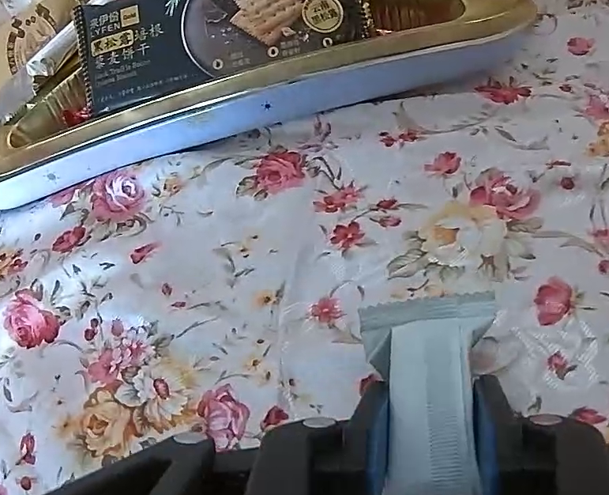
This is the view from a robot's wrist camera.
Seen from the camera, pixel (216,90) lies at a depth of 9.7 in.
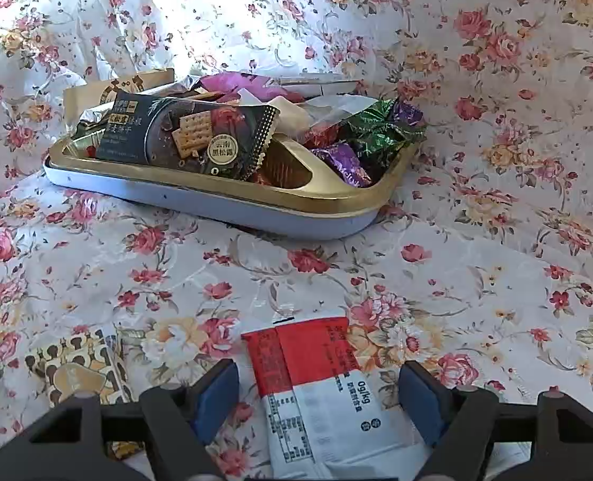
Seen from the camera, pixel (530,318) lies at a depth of 6.9 in.
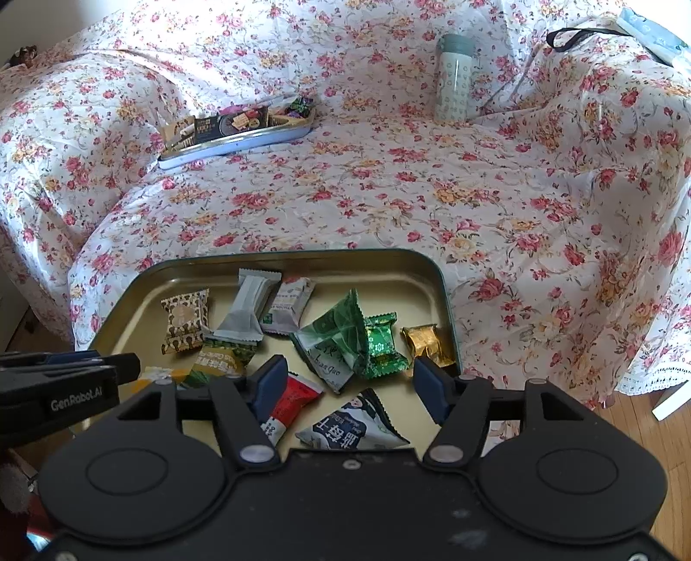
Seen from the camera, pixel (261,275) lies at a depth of 11.5 in.
